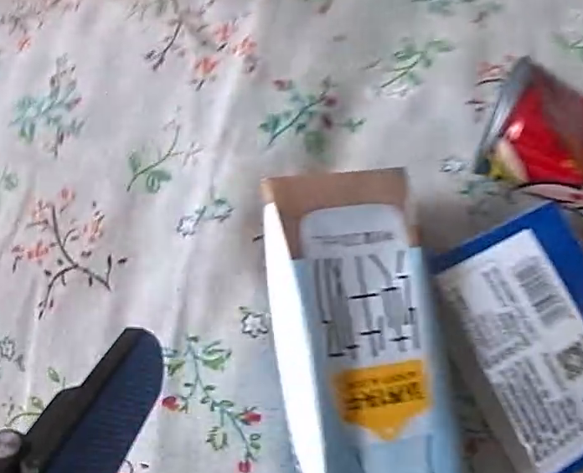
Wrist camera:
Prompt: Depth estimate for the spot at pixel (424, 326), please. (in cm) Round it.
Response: 15 centimeters

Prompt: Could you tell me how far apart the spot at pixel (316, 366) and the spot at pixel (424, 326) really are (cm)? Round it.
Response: 3 centimeters

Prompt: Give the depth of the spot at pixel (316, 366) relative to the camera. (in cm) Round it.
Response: 15 centimeters

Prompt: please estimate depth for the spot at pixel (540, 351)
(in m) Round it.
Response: 0.15 meters

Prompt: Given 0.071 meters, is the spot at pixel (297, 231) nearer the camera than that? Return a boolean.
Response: false

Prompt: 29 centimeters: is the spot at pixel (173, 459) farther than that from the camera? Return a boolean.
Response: false

